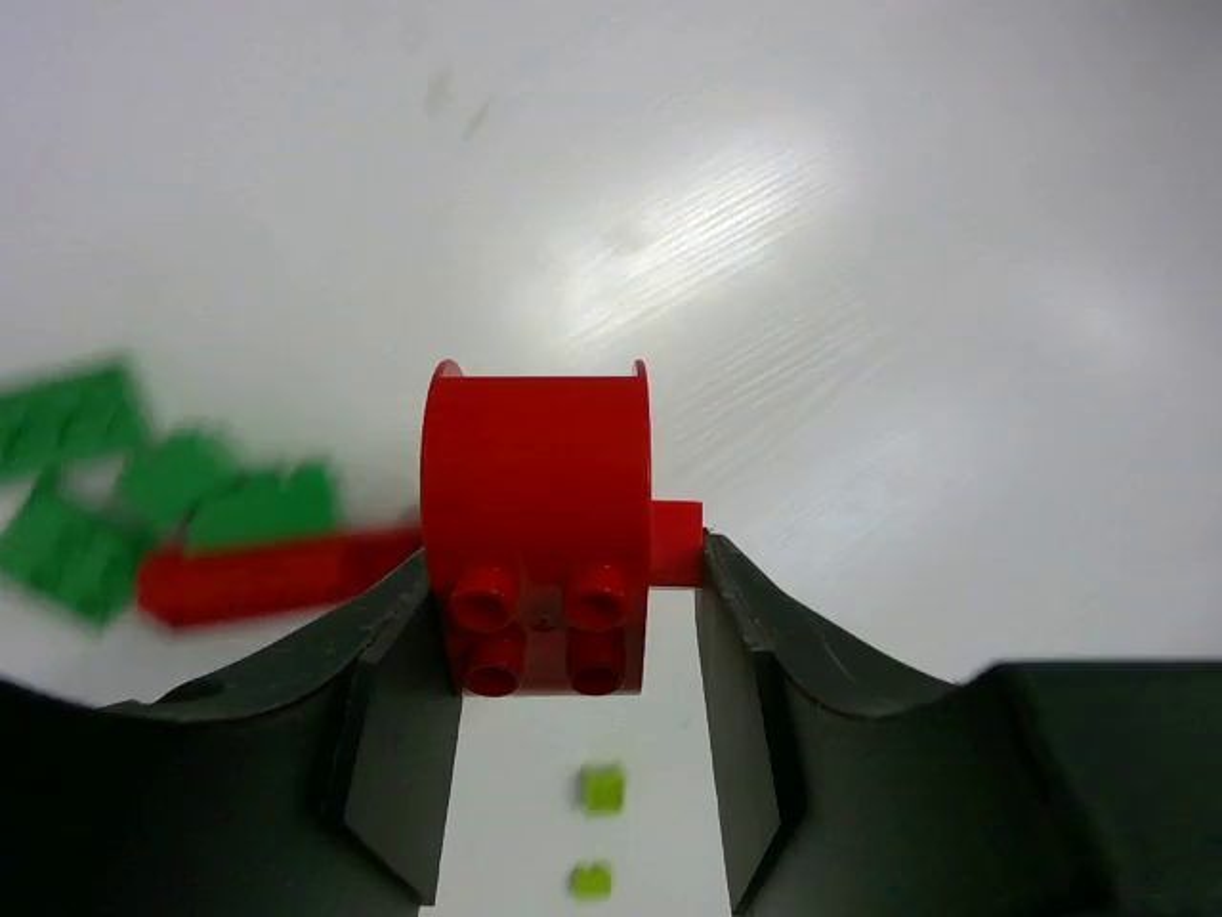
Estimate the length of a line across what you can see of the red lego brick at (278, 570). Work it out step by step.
Real size ≈ 2.3 cm
Edges: (276, 545), (282, 612)
Size in pixels = √((282 - 276)² + (612 - 545)²) = 67 px
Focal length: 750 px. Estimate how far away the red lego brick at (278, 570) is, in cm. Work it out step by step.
Distance from the camera = focal length × real size / size in pixels = 750 × 2.3 / 67 = 25.7 cm
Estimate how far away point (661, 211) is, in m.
0.31
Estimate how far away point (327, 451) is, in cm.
28.2
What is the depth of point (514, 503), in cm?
10.3
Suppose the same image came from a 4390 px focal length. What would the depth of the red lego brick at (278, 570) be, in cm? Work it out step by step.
Distance from the camera = focal length × real size / size in pixels = 4390 × 2.3 / 67 = 150.7 cm
